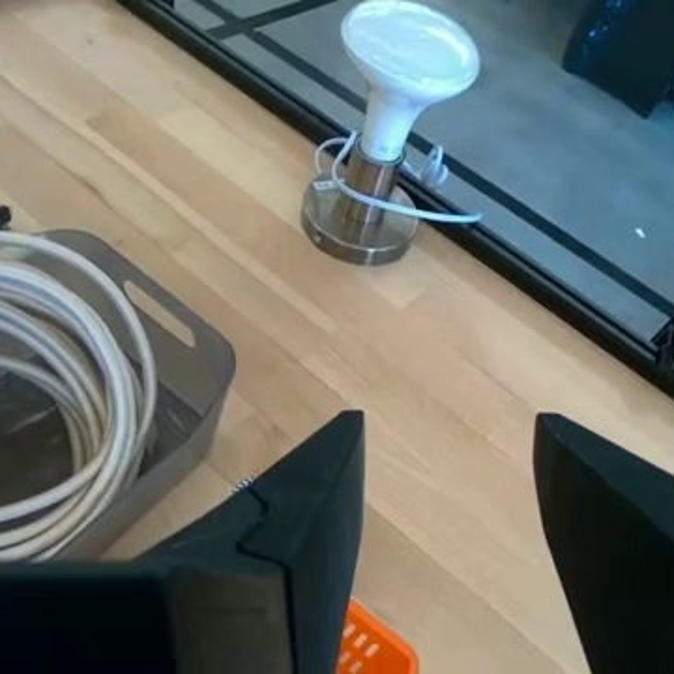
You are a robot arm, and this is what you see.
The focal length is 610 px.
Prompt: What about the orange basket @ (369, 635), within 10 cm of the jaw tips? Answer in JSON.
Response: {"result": false}

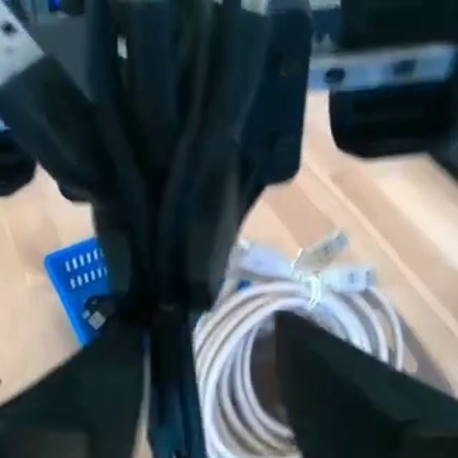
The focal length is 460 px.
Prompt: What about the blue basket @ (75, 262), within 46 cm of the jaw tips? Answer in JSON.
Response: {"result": true}

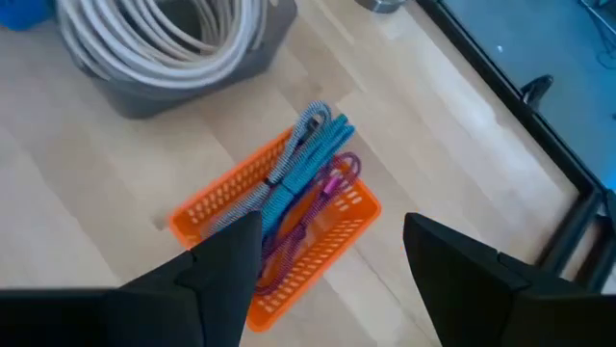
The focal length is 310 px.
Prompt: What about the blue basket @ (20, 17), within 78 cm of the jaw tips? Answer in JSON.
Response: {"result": true}

